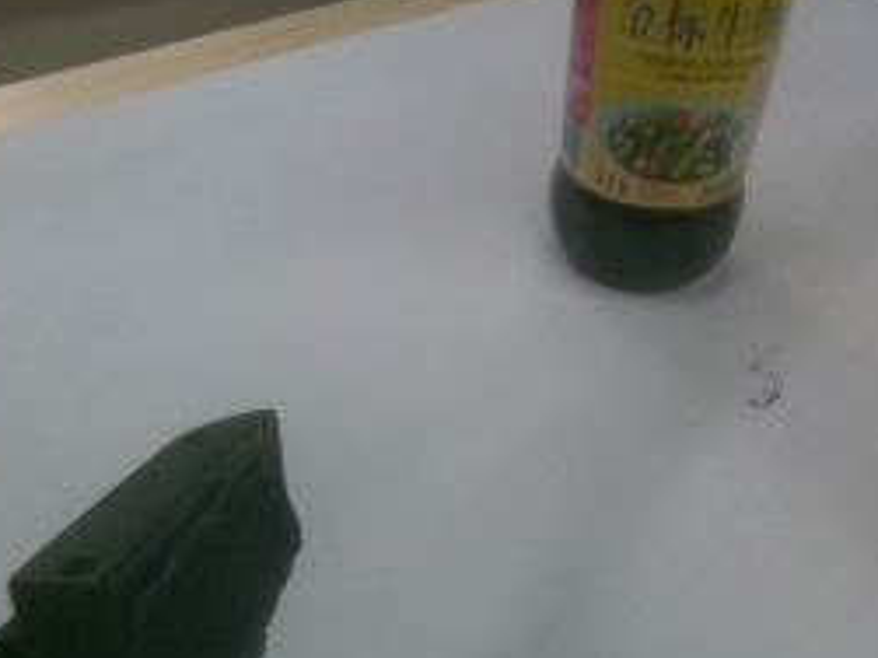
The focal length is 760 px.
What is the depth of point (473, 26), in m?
0.432
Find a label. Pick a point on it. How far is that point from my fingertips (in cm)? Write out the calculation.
Where the fingertips would meet: pixel (589, 450), depth ~ 11.4 cm
Label: pixel (676, 40), depth ~ 19.8 cm
Forward = object depth - fingertip depth = 19.8 - 11.4 = 8.4 cm
Right of the fingertips ~ 3.0 cm
Down from the fingertips ~ -10.1 cm
Straight-line distance = sqrt(forward**2 + right**2 + down**2) = sqrt(8.4**2 + 3.0**2 + (-10.1)**2) = 13.5 cm
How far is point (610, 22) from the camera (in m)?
0.202
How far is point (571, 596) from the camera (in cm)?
17.8
